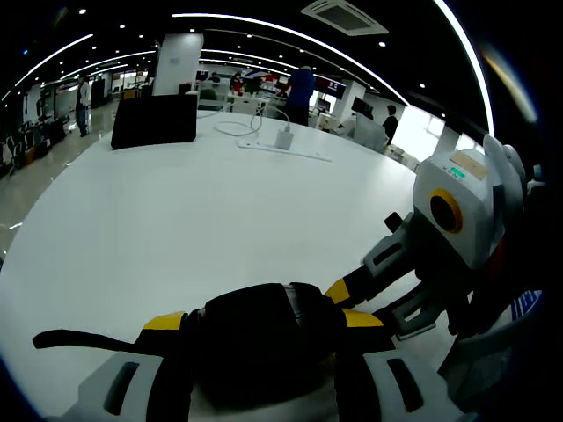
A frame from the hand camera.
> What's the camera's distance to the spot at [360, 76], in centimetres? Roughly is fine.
394 cm
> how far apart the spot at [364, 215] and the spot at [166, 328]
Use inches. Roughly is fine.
14 in
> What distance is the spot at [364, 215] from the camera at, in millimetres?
336 mm
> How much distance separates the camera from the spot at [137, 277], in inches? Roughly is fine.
5 in
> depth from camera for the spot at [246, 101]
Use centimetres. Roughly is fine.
274 cm
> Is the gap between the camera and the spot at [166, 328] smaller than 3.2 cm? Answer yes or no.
no
